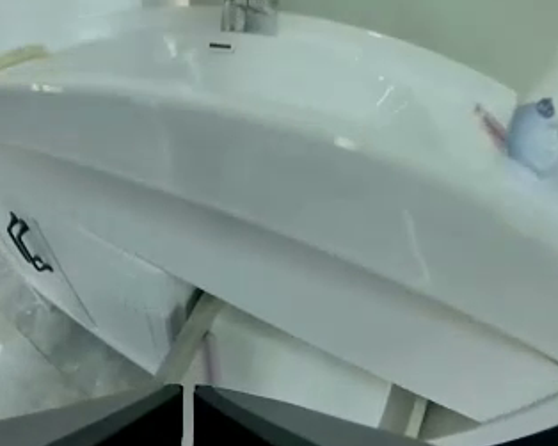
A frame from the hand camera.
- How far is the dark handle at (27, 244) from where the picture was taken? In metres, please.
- 0.314 m
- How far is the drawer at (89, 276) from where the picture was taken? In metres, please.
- 0.291 m
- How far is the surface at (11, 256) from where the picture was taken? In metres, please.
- 0.445 m
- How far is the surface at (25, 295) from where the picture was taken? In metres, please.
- 0.652 m
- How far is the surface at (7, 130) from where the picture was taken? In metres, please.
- 0.131 m
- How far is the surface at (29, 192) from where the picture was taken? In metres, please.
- 0.222 m
